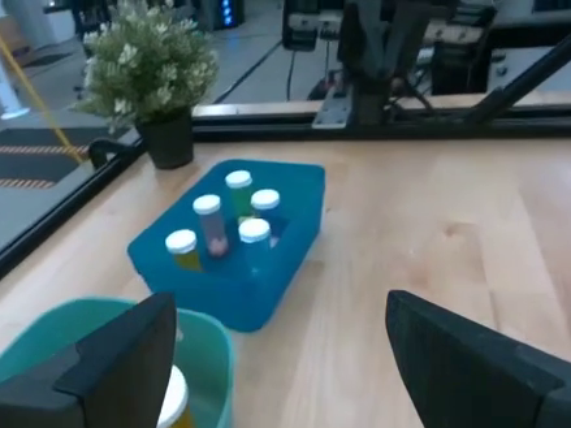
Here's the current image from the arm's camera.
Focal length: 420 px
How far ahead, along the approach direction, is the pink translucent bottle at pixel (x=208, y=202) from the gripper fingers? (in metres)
0.300 m
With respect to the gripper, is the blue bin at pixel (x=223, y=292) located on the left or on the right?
Left
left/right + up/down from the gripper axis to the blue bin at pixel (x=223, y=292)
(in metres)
Left by 0.028 m, then down by 0.092 m
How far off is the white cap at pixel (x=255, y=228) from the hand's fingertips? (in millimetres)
252 mm
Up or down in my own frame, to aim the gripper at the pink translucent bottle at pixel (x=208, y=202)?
Down
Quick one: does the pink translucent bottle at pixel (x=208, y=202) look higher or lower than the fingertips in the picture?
Higher
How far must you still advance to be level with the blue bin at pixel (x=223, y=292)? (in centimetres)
19.0 cm
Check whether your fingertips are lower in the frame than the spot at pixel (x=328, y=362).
No
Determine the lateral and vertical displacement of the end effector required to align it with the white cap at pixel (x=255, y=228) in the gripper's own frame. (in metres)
Left by 0.002 m, then down by 0.060 m
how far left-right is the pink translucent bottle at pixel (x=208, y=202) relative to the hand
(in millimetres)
Left by 47 mm
